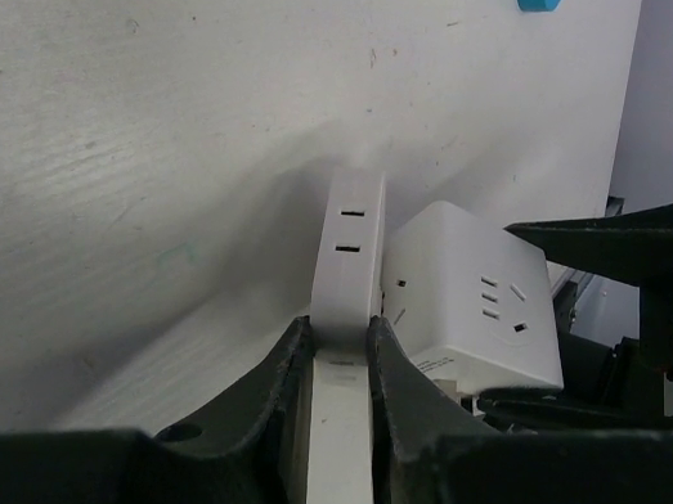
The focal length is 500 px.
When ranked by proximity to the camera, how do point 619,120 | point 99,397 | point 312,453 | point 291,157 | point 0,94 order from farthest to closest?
1. point 619,120
2. point 312,453
3. point 291,157
4. point 99,397
5. point 0,94

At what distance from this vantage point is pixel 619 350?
0.433 meters

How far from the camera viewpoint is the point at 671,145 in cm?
57.8

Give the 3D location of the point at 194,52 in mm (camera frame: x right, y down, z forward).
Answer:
(-38, -54, 137)

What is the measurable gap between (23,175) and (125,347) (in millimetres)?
55

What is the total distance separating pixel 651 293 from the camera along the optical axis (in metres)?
0.213

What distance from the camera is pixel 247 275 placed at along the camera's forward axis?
0.175 metres

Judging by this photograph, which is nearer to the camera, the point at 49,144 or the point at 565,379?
the point at 49,144

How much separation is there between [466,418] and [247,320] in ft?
0.379

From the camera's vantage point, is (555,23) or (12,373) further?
(555,23)

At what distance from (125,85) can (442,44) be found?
153 millimetres

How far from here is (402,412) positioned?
0.257 feet

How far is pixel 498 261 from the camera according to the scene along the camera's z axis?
0.180m

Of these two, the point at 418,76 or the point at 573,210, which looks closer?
the point at 418,76

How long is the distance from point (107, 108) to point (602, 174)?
561mm

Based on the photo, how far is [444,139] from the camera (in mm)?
253

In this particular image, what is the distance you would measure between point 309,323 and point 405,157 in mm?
118

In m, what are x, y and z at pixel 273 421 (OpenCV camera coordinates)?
(-0.009, 0.025, 0.077)

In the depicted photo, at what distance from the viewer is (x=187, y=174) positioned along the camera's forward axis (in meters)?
0.146

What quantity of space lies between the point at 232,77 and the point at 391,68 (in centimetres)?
8.1

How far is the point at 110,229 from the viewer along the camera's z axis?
0.134m

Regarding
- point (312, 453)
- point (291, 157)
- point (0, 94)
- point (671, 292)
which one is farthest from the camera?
point (312, 453)

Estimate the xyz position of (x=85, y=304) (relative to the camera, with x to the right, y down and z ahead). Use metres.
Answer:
(-0.065, 0.013, 0.134)
